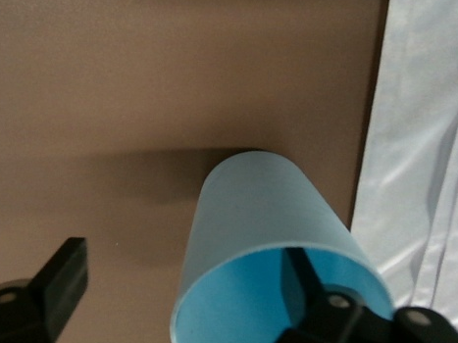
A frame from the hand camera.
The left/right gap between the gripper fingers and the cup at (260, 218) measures 1.1 in to the right.
